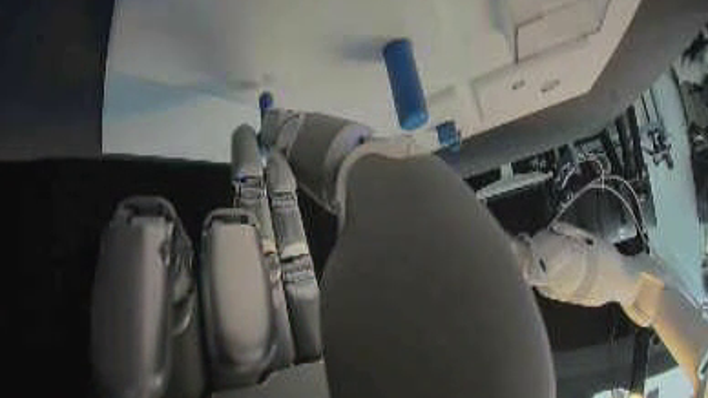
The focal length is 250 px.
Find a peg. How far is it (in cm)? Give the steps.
Pixel: (404, 81)
Edge pixels: (394, 39), (416, 129)
Size in pixels = √((416 - 394)² + (129 - 39)²) = 93 px
Real size ≈ 4.2 cm
Distance = focal length × real size / size in pixels = 250 × 4.2 / 93 = 11.3 cm
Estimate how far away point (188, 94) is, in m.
0.12
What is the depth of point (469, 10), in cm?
10.6
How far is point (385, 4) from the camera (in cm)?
9.9
